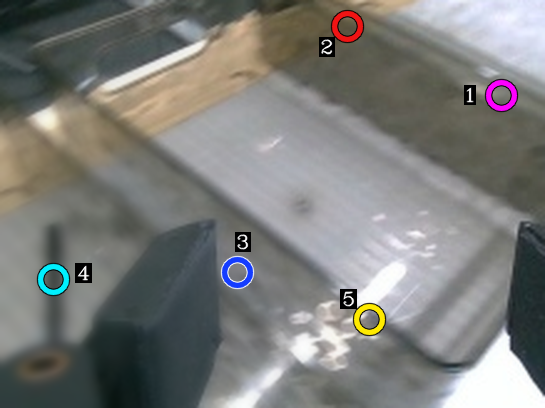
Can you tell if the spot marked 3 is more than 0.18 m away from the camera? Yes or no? Yes
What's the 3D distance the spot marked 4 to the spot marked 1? 0.246 m
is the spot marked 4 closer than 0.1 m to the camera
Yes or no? No
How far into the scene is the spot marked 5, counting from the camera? 0.179 m
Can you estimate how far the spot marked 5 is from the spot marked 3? 0.078 m
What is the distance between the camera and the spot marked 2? 0.327 m
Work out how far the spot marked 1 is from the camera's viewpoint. 0.275 m
